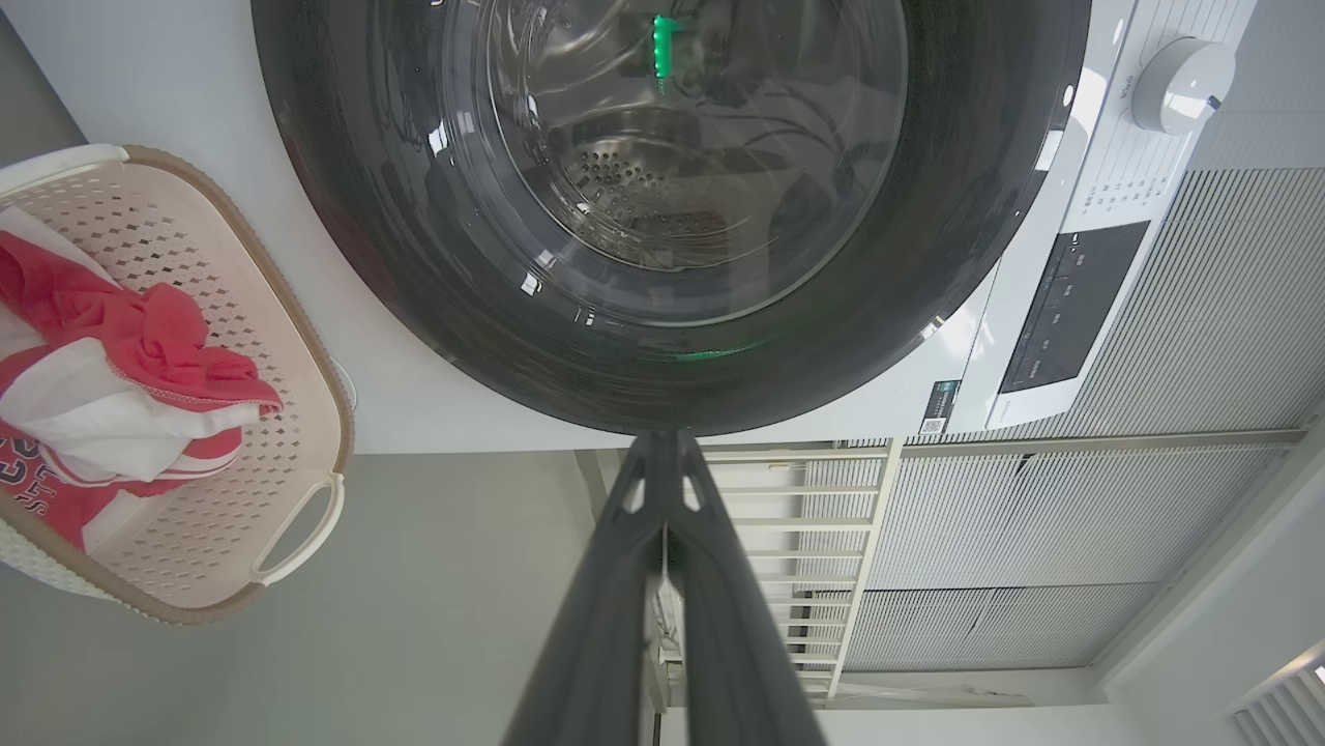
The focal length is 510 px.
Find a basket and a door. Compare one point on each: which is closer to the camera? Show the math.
Basket: pixel (311, 414), depth ≈ 45.8 cm
Door: pixel (933, 259), depth ≈ 35.2 cm
Depths: 35.2 < 45.8
Closer: door
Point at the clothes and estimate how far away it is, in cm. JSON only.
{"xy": [145, 342], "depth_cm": 26.2}
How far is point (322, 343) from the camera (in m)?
0.46
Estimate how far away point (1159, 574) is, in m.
1.98
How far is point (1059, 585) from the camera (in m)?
2.06
